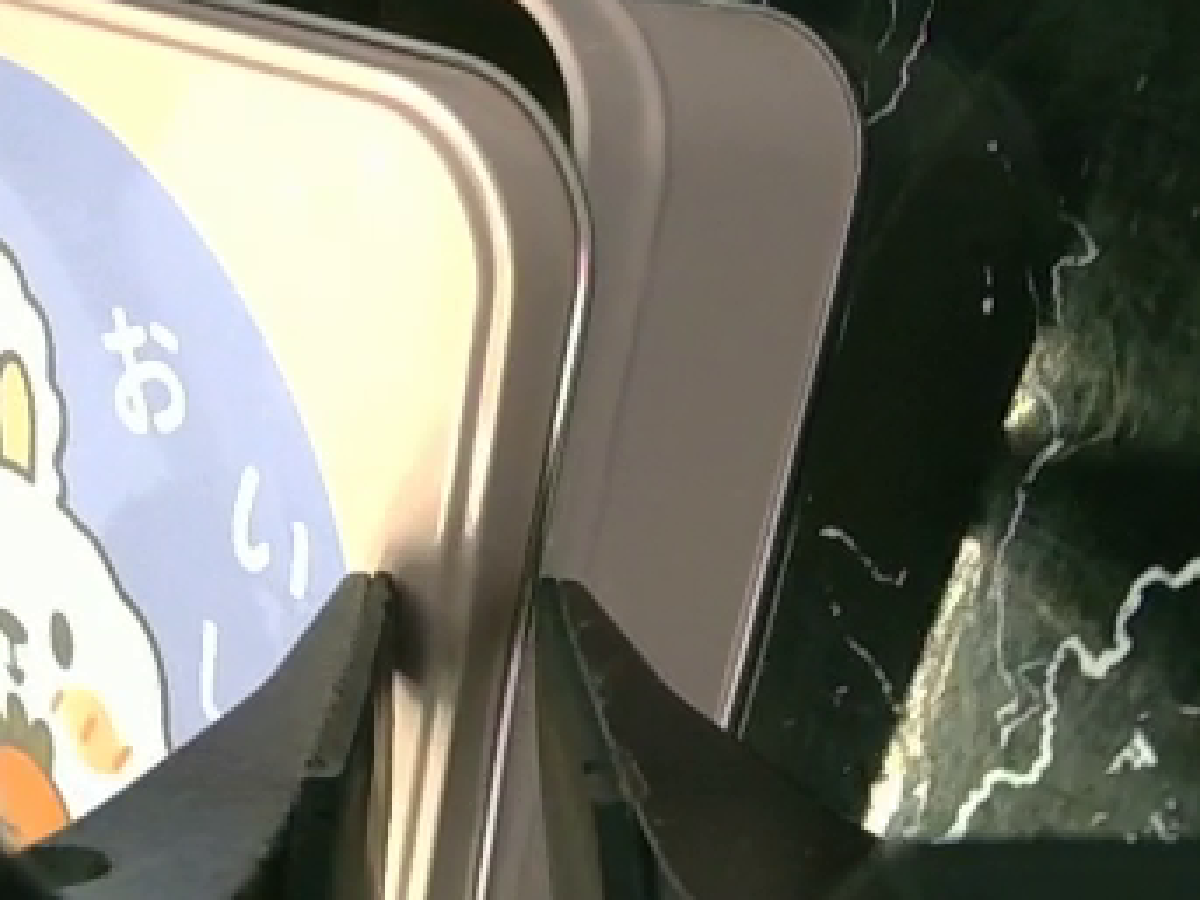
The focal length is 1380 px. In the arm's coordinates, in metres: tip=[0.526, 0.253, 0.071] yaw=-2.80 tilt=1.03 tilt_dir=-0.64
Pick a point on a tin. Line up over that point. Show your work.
Tin: pixel (169, 306)
Where the gripper would land: (767, 535)
Error right in the picture ≈ -0.038 m
Error up in the picture ≈ 0.033 m
Picture right, in the arm's axes = (cos(yaw), sin(yaw)) = (cos(-2.80), sin(-2.80)) = (-0.942, -0.335)
Picture up, in the arm's axes = (-sin(yaw), cos(yaw)) = (0.335, -0.942)
Move = error right × picture right + error up × picture up = -0.038 × (-0.942, -0.335) + 0.033 × (0.335, -0.942) = (0.047, -0.018) m
Target = tip + move = (0.526, 0.253) + (0.047, -0.018) = (0.573, 0.235) m
Length of the move = √(0.047² + (-0.018)²) = 0.050 m
Already lined up (within 0.02 m)? 0.050 ≥ 0.02, so no
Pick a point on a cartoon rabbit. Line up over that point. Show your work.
Cartoon rabbit: pixel (22, 723)
Where the gripper would land: (767, 535)
Error right in the picture ≈ -0.095 m
Error up in the picture ≈ -0.032 m
Picture right, in the arm's axes = (cos(yaw), sin(yaw)) = (cos(-2.80), sin(-2.80)) = (-0.942, -0.335)
Picture up, in the arm's axes = (-sin(yaw), cos(yaw)) = (0.335, -0.942)
Move = error right × picture right + error up × picture up = -0.095 × (-0.942, -0.335) + (-0.032) × (0.335, -0.942) = (0.079, 0.062) m
Target = tip + move = (0.526, 0.253) + (0.079, 0.062) = (0.605, 0.315) m
Length of the move = √(0.079² + 0.062²) = 0.100 m
Already lined up (within 0.02 m)? 0.100 ≥ 0.02, so no
